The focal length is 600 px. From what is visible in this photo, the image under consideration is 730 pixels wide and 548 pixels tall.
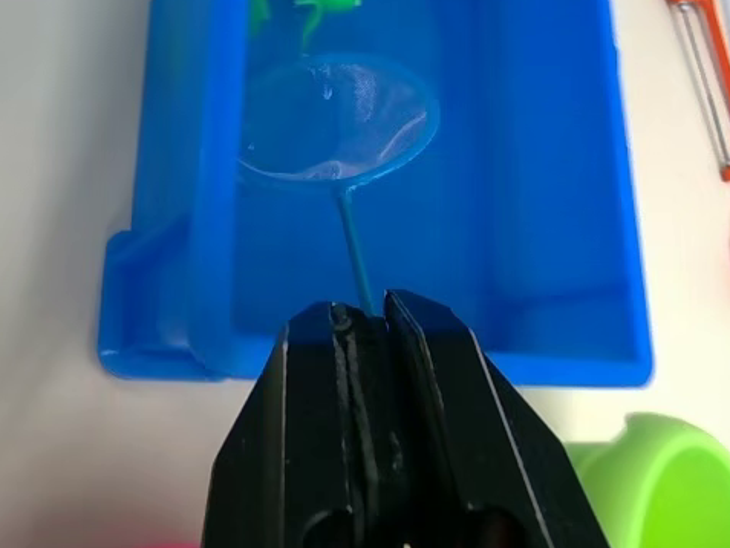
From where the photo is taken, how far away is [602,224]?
24.4 cm

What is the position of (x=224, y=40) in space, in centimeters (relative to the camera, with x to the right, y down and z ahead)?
(-3.3, -5.5, 13.7)

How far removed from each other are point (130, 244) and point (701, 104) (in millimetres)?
563

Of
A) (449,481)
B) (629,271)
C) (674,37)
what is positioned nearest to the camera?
(449,481)

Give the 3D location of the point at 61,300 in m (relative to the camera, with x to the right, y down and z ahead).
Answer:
(-0.096, 0.008, 0.183)

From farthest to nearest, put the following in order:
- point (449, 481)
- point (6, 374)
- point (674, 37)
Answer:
1. point (674, 37)
2. point (6, 374)
3. point (449, 481)

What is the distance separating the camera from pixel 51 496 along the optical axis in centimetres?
17.2

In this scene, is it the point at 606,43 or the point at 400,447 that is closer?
the point at 400,447

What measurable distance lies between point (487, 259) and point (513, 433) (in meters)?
0.217

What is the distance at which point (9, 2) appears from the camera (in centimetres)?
18.6

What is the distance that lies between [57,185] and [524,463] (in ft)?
0.582

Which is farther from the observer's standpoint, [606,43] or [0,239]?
[606,43]

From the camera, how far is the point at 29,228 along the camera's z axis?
18.0 cm

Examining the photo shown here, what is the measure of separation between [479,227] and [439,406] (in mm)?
218

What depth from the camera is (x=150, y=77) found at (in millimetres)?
205

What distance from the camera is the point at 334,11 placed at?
23.2 centimetres

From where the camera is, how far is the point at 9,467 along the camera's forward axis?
168 mm

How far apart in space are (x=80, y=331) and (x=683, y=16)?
0.595 metres

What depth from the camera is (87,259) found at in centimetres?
18.9

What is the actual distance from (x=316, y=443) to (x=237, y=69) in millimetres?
105

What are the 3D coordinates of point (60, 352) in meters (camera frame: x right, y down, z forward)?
(-0.095, 0.025, 0.181)

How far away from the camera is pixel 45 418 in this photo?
0.176 meters

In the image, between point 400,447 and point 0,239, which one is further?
point 0,239
